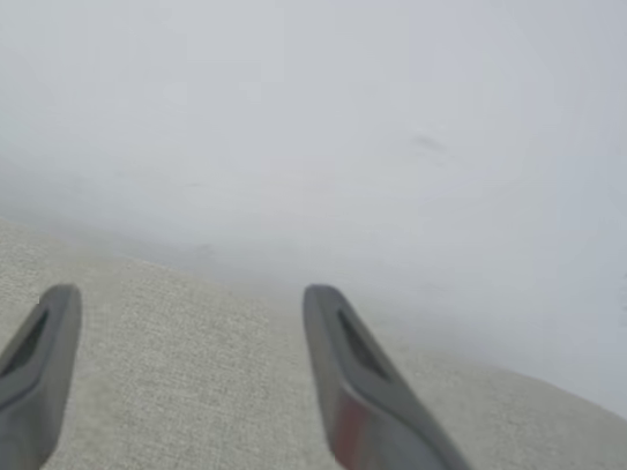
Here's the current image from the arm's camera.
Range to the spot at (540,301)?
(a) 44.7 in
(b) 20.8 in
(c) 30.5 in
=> b
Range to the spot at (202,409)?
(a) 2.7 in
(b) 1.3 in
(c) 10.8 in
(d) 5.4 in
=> c
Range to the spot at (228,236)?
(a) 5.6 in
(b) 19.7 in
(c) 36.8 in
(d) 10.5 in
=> b
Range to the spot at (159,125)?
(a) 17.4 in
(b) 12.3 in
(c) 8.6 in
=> a
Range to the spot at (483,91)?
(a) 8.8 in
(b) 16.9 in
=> b
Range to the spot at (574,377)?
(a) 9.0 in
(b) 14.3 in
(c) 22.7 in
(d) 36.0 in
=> c
